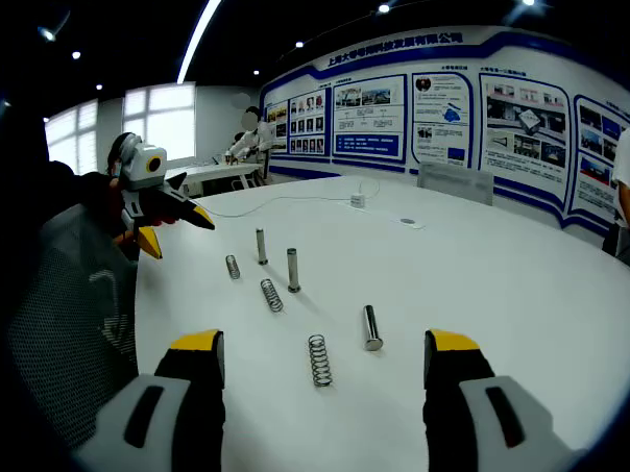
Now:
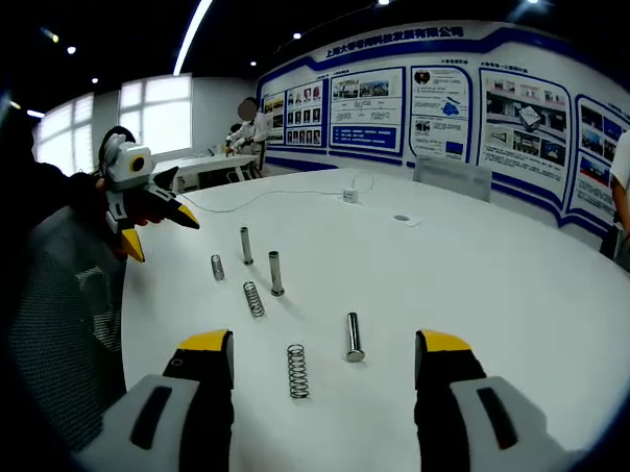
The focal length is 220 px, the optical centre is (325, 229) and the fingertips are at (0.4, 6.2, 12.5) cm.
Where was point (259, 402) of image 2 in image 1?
[277, 392]
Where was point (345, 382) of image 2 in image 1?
[364, 371]
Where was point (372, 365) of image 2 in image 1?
[389, 354]
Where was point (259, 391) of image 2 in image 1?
[278, 381]
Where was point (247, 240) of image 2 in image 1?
[262, 241]
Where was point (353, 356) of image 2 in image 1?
[372, 345]
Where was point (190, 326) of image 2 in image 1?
[206, 322]
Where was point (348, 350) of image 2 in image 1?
[367, 339]
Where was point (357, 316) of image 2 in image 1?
[372, 308]
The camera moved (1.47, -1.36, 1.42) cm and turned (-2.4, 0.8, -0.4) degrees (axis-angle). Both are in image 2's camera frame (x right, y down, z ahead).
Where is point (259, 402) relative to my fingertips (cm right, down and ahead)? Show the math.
In image 1: (277, 392)
Lens distortion: too large to triangulate
Estimated depth ~ 13.2 cm
Right of the camera ~ -5.4 cm
Down from the camera ~ 14.2 cm
From the fingertips = (right, down, depth) - fingertips = (-5.4, 14.2, 13.2) - (0.4, 6.2, 12.5) = (-5.8, 8.0, 0.7) cm
Between the fingers? no
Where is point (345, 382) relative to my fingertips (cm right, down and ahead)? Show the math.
In image 1: (364, 371)
Lens distortion: too large to triangulate
Estimated depth ~ 15.6 cm
Right of the camera ~ 1.8 cm
Down from the camera ~ 13.3 cm
From the fingertips = (right, down, depth) - fingertips = (1.8, 13.3, 15.6) - (0.4, 6.2, 12.5) = (1.4, 7.1, 3.1) cm
Between the fingers? no
